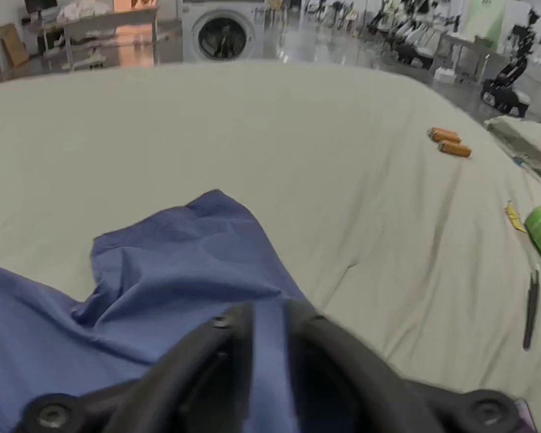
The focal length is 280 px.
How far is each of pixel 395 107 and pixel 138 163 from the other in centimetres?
59.2

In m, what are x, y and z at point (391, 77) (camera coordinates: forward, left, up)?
(0.850, -0.431, 0.481)

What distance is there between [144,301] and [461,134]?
70.5 centimetres

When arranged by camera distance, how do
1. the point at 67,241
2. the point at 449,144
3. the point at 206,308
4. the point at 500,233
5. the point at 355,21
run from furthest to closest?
1. the point at 355,21
2. the point at 449,144
3. the point at 500,233
4. the point at 67,241
5. the point at 206,308

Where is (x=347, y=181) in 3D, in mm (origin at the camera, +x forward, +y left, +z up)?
(374, -106, 47)

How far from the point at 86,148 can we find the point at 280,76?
21.47 inches

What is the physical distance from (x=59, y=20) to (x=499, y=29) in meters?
5.769

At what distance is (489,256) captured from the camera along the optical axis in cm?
28.1

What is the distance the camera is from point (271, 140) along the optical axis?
17.47 inches

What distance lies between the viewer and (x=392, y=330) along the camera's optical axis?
8.78 inches

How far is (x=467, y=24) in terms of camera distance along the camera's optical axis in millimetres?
3476

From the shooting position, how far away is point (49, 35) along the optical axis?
3.626 metres

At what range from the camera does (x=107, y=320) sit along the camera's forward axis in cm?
20.7

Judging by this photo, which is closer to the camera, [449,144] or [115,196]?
[115,196]

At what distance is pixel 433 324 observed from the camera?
22.4 cm

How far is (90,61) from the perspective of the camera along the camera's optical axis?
94.68 inches

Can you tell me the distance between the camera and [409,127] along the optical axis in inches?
21.20

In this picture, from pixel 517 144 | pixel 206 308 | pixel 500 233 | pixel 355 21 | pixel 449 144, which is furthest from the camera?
pixel 355 21

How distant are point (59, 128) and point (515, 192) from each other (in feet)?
2.933

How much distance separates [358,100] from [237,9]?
4.944 feet

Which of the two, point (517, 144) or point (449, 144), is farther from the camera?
point (517, 144)

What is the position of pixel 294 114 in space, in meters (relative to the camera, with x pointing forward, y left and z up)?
(0.525, -0.047, 0.200)

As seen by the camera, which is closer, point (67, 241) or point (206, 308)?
point (206, 308)
